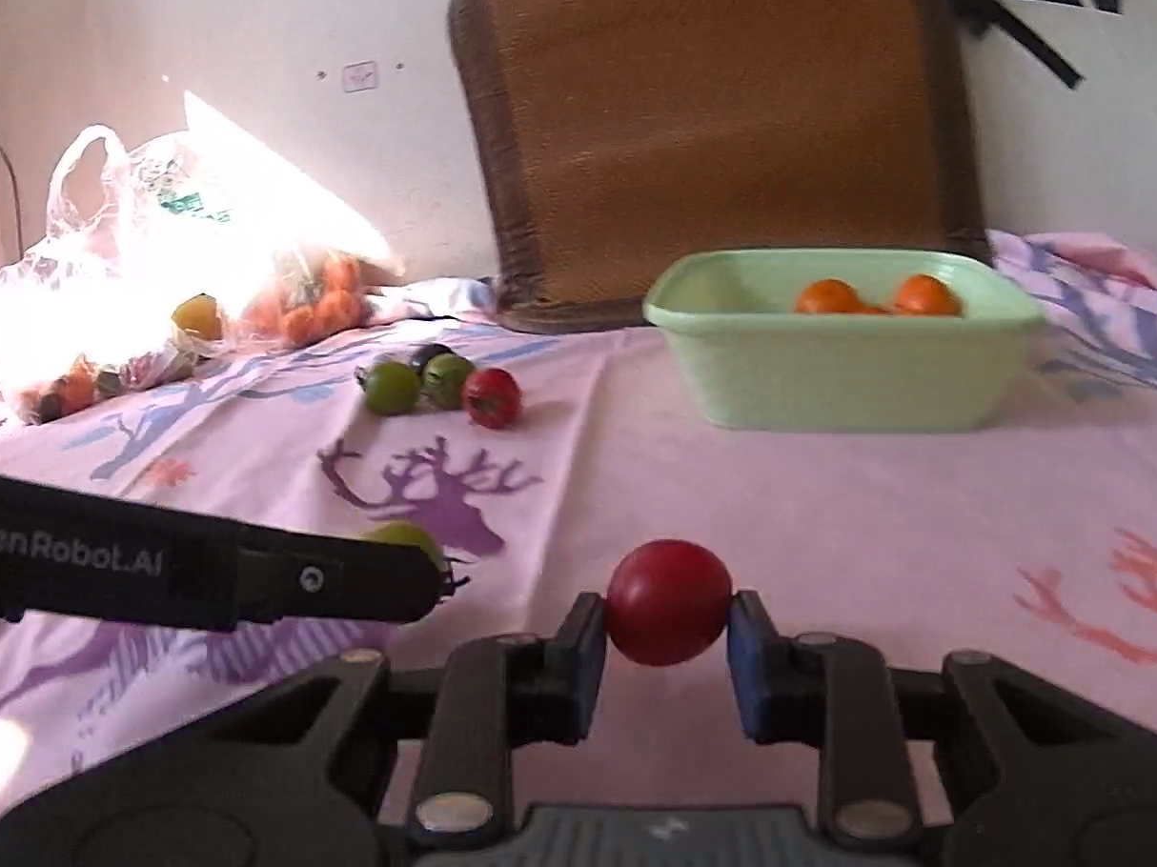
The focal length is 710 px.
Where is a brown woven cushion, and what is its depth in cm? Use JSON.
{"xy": [729, 69], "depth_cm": 47.7}
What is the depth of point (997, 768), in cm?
6.1
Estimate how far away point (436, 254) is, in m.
0.578
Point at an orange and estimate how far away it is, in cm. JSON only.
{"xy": [920, 296], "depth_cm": 37.2}
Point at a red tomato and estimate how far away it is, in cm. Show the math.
Position in the image: (671, 589)
Edges: (653, 665), (681, 540)
Size in the image = sqrt((681 - 653)**2 + (665 - 540)**2) = 128 px
Physical size ~ 2.6 cm
Distance from the camera = focal length * physical size / size in the image = 710 * 2.6 / 128 = 14.4 cm
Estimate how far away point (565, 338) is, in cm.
46.2
